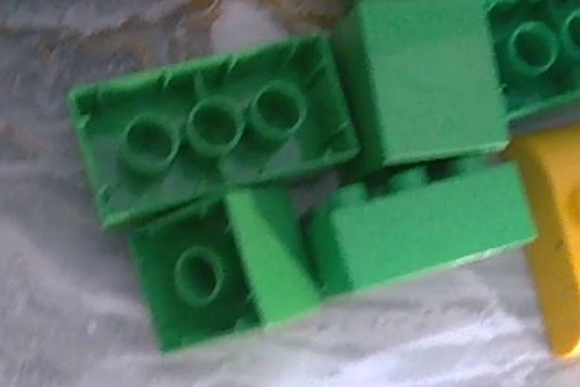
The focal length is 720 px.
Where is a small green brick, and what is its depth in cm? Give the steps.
Position in the image: (223, 267)
Edge pixels: (144, 290), (303, 243)
Apparent size = √((303 - 144)² + (290 - 243)²) = 166 px
Actual size ≈ 4.1 cm
Depth = focal length · actual size / apparent size = 720 · 4.1 / 166 = 17.8 cm
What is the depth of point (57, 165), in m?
0.184
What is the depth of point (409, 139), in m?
0.165
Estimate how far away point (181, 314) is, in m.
0.175
